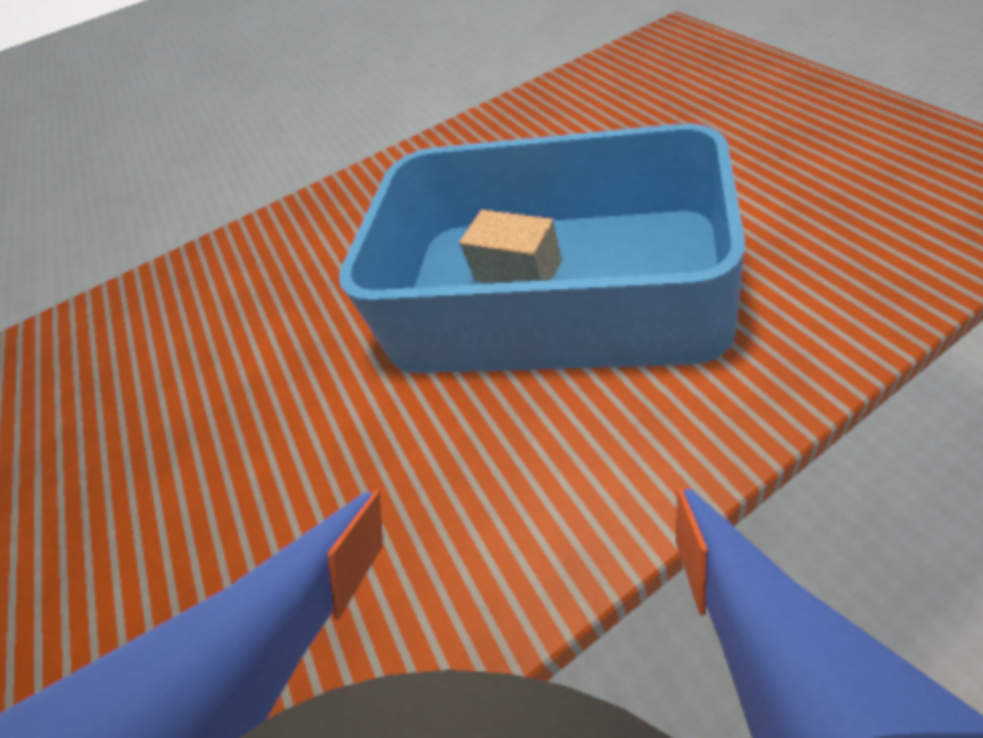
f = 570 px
Could you tell me how far to the left or right the bin at (601,231) is from the fingers? Answer in inches. -> right by 1.3
What's the move from fingertips to the box at (510,247), per gripper axis? Answer in inches. -> left by 1.4, then up by 2.0, then forward by 11.7
In a straight line, how far is the point at (265,530) from the fingertips? Answer in inches. Just the number. -> 11.7
If the gripper moves 30 inches in the direction it points, is it still short of the bin at (601,231), or not? -> No
Should the TCP slide left or right to align with the point at (118,577)? -> left
Robot, how far are your fingertips from the point at (555,364)? Answer in inches. Just the number. -> 10.4
